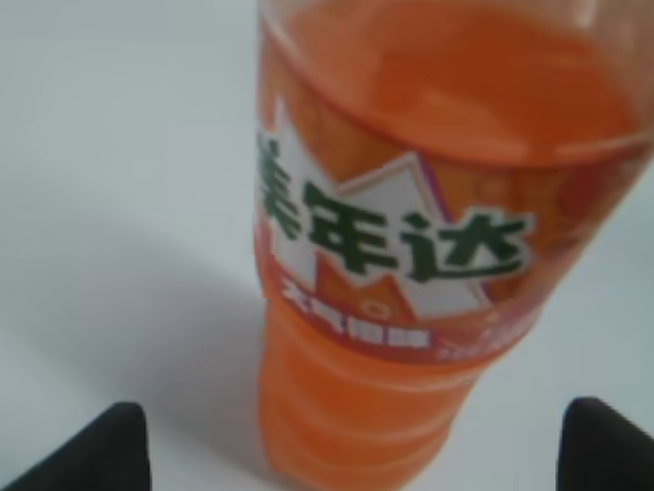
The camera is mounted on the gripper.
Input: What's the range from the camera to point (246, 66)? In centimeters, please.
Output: Point (246, 66) sits about 30.7 cm away.
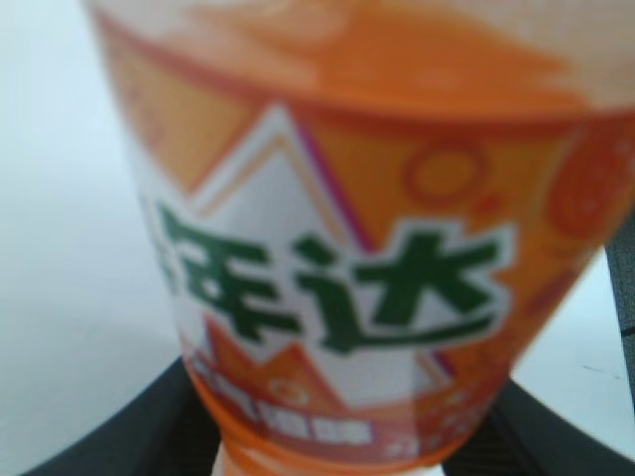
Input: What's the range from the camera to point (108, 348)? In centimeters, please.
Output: Point (108, 348) sits about 18.2 cm away.
